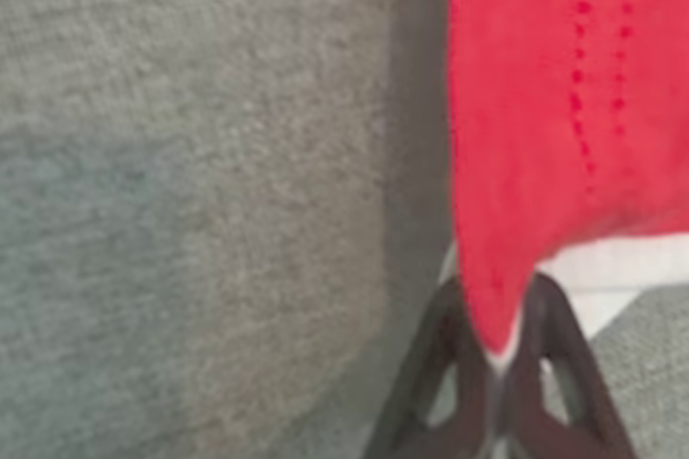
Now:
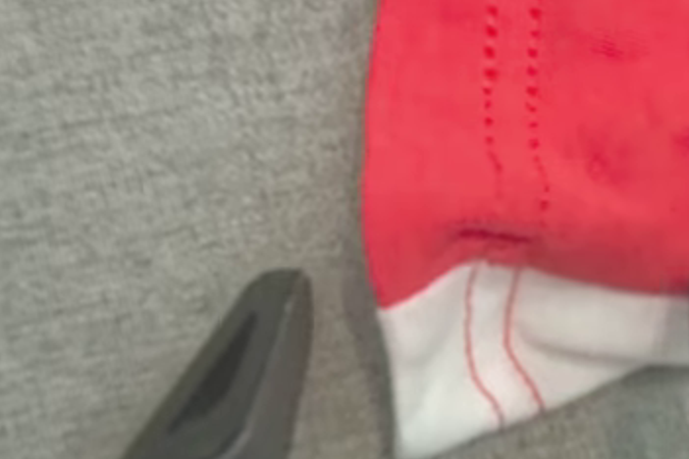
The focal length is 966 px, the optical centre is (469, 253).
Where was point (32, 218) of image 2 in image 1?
[7, 127]
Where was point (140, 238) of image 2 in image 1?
[130, 149]
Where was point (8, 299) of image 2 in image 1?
out of view
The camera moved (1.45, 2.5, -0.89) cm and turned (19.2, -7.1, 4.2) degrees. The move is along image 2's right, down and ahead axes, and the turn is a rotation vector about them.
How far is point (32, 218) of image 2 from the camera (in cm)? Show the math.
Same point in image 1: (7, 127)
Lens distortion: small
Corrected for the turn = (7, 127) rotated by (-19.2, 7.1, -4.2) degrees = (145, 482)
Shift in y = 482 - 218 = 264 px
Pixels from centre = 482 - 253 = 229 px
Depth = (focal length * move down - pixels from centre * move ahead) / shift = (966 * 2.5 - 229 * (-0.89)) / 264 = (2415 - (-203.81)) / 264 = 2618.81 / 264 = 9.9 cm
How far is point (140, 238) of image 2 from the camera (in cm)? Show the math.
Same point in image 1: (130, 149)
Lens distortion: small
Corrected for the turn = (130, 149) rotated by (-19.2, 7.1, -4.2) degrees = (259, 496)
Shift in y = 496 - 238 = 258 px
Pixels from centre = 496 - 253 = 243 px
Depth = (focal length * move down - pixels from centre * move ahead) / shift = (966 * 2.5 - 243 * (-0.89)) / 258 = (2415 - (-216.27)) / 258 = 2631.27 / 258 = 10.2 cm
